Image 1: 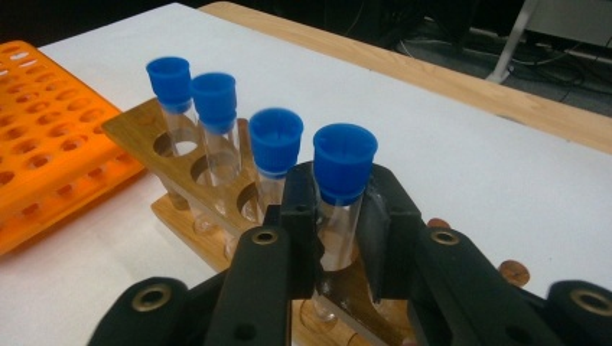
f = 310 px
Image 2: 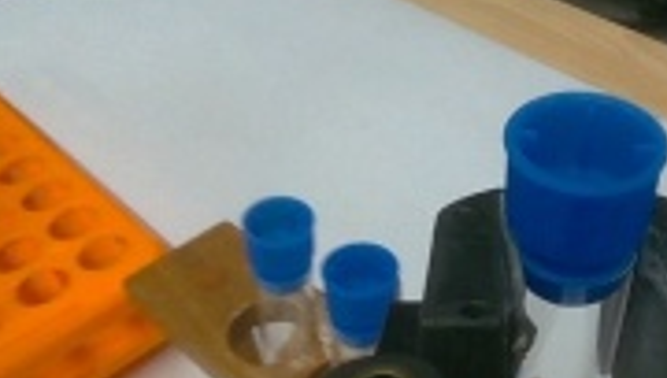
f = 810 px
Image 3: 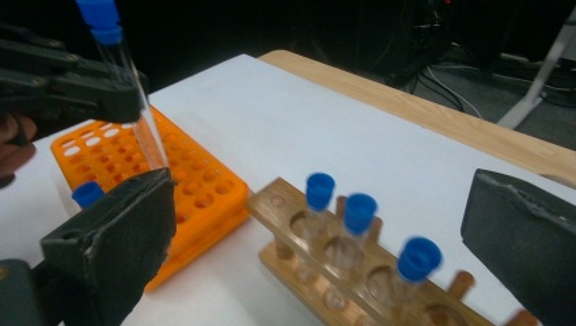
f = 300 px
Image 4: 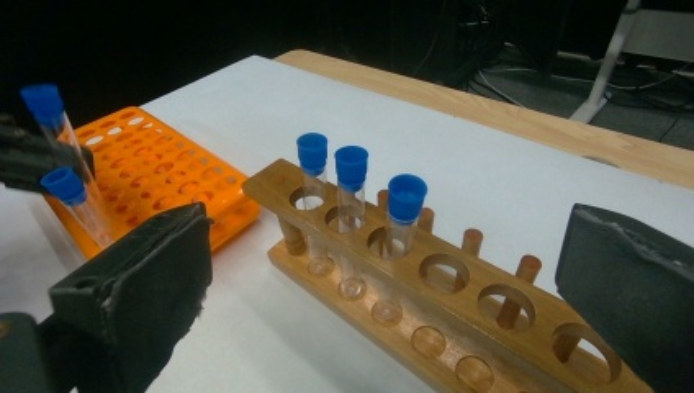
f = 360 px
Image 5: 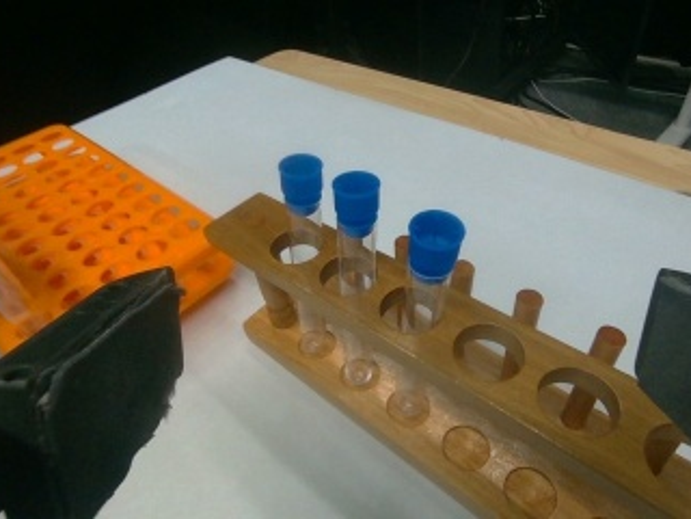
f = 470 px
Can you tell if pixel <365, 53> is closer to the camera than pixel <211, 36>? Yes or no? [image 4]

no

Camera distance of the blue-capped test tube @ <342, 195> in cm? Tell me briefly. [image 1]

7.4 cm or so.

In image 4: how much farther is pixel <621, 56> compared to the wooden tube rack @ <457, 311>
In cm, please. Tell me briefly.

162.0 cm farther.

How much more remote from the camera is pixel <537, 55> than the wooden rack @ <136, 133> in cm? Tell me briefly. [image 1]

151.7 cm behind.

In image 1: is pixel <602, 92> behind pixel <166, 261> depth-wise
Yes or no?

yes

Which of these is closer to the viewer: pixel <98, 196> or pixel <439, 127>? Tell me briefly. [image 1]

Closer: pixel <98, 196>

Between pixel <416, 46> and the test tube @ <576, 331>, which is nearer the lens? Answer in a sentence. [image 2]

The test tube @ <576, 331> is closer to the camera.

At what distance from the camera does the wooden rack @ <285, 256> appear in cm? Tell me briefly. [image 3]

24.8 cm or so.

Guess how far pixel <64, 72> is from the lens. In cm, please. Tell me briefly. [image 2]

Looks like 50.1 cm.

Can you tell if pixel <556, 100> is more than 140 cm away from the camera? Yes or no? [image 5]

yes

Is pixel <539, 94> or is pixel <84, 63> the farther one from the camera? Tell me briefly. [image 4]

Probably pixel <539, 94>.

